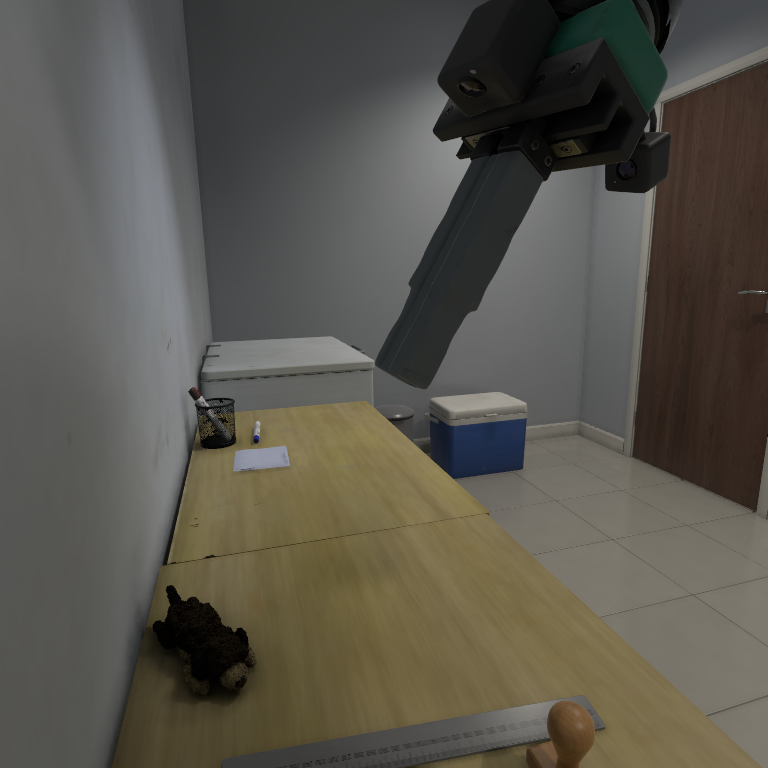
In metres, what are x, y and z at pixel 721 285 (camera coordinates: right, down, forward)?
(1.639, -0.478, 2.453)

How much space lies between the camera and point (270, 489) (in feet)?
2.980

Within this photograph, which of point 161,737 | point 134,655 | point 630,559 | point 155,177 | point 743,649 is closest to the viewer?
point 161,737

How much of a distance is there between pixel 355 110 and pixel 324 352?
161.5cm

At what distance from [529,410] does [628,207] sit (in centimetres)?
137.8

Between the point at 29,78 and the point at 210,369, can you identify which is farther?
the point at 210,369

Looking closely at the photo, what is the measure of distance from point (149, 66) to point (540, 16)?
3.538 ft

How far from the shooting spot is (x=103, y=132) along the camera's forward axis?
0.554m

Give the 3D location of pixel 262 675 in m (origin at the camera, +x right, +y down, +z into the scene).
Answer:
(-0.116, 0.279, 0.484)

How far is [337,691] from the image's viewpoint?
1.521 ft

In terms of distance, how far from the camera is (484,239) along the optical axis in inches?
7.68

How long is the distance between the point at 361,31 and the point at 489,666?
10.037 feet

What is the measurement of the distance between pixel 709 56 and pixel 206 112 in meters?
2.463

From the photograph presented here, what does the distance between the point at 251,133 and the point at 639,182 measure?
2764mm

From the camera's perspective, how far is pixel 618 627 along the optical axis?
1.629 meters

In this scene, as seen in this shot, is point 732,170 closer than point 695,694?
No

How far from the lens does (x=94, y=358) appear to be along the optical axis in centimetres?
45.0

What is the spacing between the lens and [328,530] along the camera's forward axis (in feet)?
2.486

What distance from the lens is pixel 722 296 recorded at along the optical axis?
2.453 meters

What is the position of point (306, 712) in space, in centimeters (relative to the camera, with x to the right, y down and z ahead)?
(-6.8, 28.7, 44.2)

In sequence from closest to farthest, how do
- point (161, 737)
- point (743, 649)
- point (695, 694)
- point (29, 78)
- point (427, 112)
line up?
point (29, 78) → point (161, 737) → point (695, 694) → point (743, 649) → point (427, 112)

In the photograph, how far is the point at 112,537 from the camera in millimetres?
463

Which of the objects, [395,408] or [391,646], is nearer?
[391,646]
